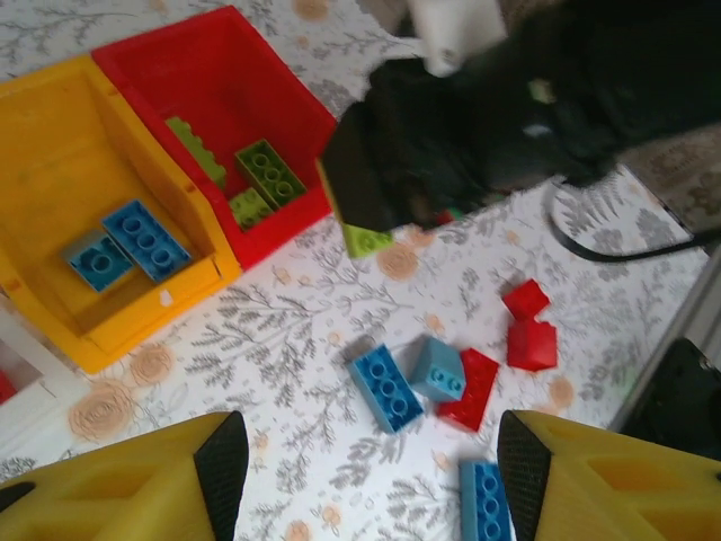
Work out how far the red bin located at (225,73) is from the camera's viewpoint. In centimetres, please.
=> It's about 38.6 centimetres away.
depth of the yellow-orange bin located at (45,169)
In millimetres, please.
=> Close to 337 millimetres.
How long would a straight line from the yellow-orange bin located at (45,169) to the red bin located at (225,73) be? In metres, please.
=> Close to 0.165 metres.
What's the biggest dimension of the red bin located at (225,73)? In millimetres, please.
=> That's around 182 millimetres.
